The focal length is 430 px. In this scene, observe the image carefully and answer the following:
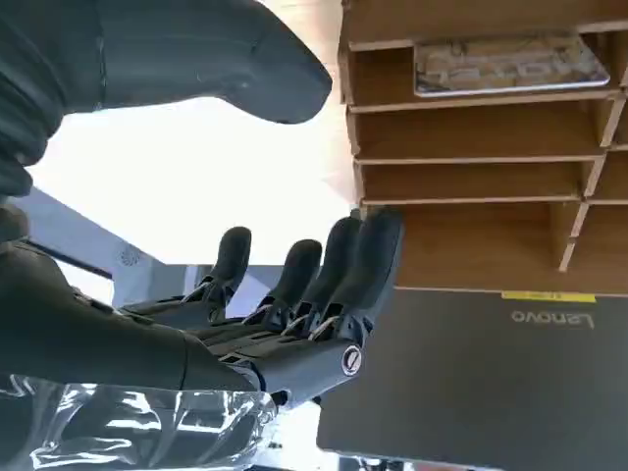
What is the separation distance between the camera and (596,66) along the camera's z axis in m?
0.124

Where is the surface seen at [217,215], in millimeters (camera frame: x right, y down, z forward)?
(-119, -25, 529)

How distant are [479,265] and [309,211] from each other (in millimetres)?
272

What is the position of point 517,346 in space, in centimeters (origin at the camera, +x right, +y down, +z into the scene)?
(16.2, 8.8, 33.2)

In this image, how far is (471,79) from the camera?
0.130 metres

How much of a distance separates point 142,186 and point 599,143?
0.427 m

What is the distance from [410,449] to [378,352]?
0.077 m

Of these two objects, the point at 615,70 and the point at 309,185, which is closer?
the point at 615,70

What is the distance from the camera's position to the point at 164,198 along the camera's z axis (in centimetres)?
49.6

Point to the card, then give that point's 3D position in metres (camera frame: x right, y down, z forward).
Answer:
(509, 64), at (0.062, -0.054, 0.133)

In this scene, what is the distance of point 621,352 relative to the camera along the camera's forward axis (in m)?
0.317

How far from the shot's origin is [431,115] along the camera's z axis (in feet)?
0.651

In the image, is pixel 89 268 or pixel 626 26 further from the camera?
pixel 89 268

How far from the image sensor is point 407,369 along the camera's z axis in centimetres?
33.3

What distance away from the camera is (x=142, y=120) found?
13.47 inches

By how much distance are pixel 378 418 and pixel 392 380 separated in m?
0.032

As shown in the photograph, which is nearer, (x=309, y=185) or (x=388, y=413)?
(x=388, y=413)

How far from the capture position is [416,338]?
0.350 meters
